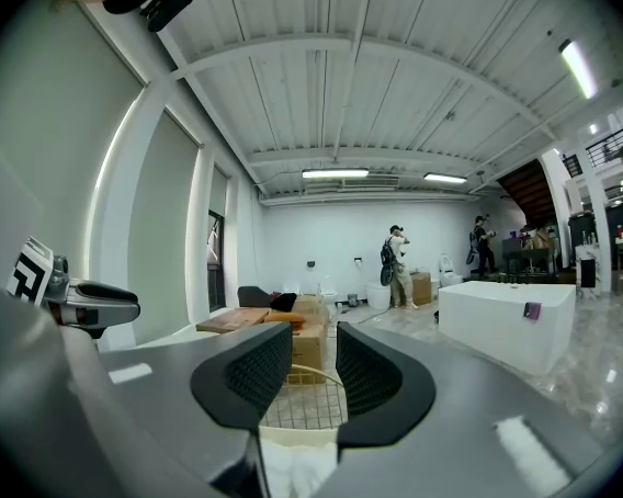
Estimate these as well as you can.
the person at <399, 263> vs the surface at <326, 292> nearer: The person at <399, 263>.
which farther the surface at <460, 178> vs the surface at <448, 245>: The surface at <448, 245>.
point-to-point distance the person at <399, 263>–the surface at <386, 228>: 121 cm.
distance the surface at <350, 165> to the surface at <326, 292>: 267 cm.
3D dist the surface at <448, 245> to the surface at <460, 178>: 199 cm.
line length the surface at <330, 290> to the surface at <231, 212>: 249 cm.
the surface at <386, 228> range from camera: 393 cm.
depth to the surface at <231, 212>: 250 cm.
